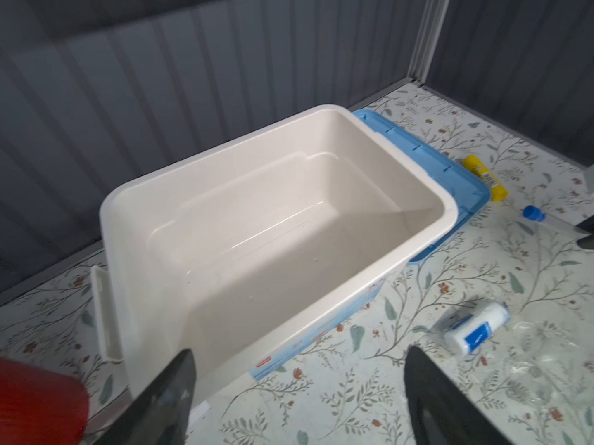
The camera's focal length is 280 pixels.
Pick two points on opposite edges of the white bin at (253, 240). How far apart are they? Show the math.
Actual span: about 35.2 cm
Edge pixels: (98, 318), (436, 183)
Apparent span = sqrt((436 - 98)^2 + (318 - 183)^2) = 364 px
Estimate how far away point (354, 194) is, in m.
0.426
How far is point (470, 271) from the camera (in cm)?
42.7
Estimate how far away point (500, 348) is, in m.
0.362
